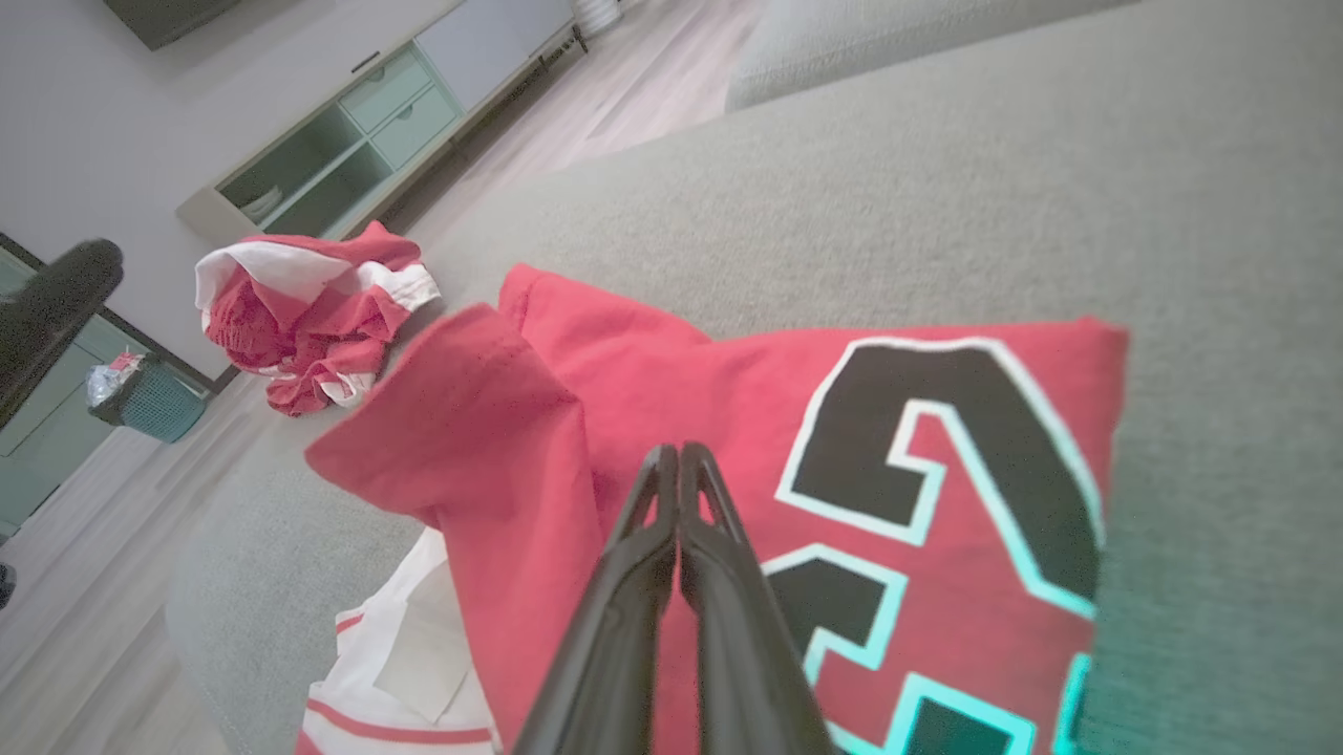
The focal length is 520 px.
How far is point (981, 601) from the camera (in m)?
0.085
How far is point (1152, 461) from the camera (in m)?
0.109
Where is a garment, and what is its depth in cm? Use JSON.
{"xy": [305, 300], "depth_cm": 34.9}
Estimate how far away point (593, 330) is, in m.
0.169
